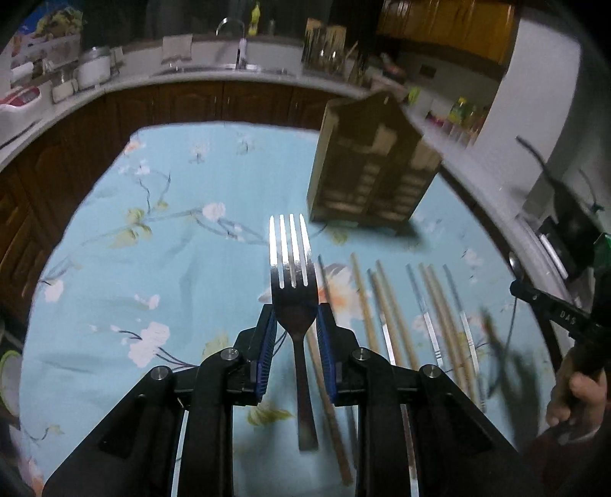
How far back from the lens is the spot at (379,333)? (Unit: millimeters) 216
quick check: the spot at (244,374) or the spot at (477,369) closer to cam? spot at (244,374)
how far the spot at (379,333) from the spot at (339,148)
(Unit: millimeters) 195
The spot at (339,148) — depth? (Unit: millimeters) 230
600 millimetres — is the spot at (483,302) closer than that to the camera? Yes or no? yes
